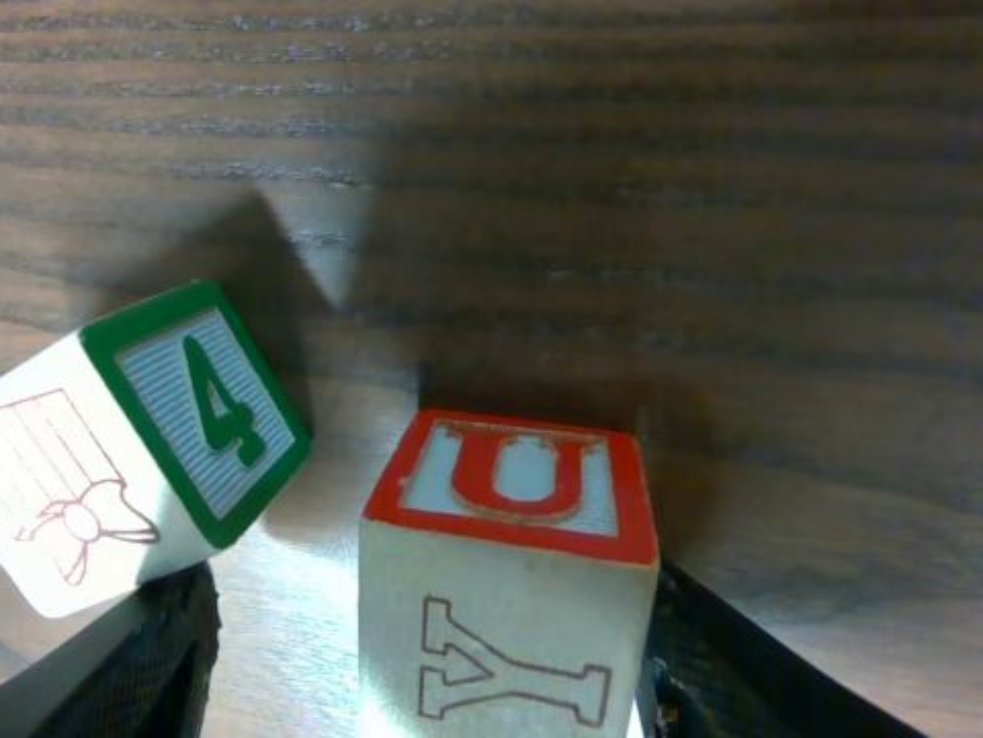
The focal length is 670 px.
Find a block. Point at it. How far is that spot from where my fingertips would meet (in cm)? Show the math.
Where the fingertips would meet: at (412, 610), depth: about 9.5 cm
Block: at (113, 460), depth: about 7.4 cm
Ahead = object depth - fingertip depth = 7.4 - 9.5 = -2.1 cm
Right of the fingertips: about -3.4 cm
Down from the fingertips: about -2.4 cm
Distance = sqrt(ahead^2 + right^2 + down^2) = sqrt((-2.1)^2 + (-3.4)^2 + (-2.4)^2) = 4.7 cm
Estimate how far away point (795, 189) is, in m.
0.075
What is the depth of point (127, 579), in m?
0.080
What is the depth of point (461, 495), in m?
0.074
